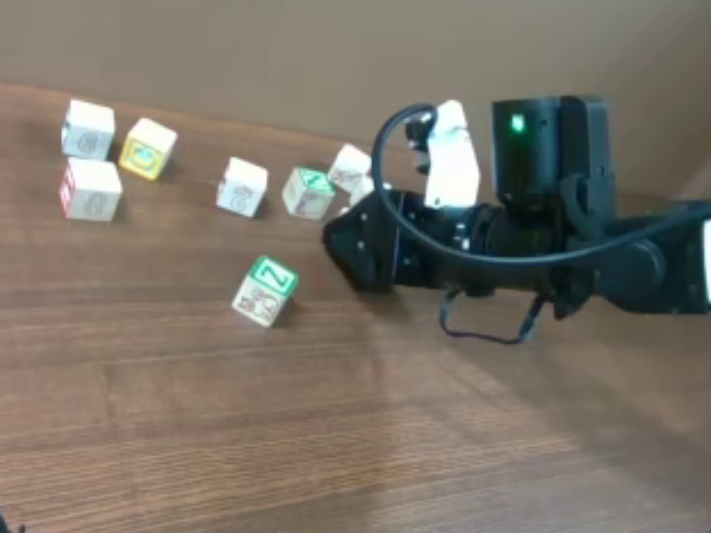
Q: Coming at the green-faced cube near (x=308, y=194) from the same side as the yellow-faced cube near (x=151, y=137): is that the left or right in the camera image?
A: left
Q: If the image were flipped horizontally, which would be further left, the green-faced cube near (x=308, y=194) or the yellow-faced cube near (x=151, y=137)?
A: the green-faced cube
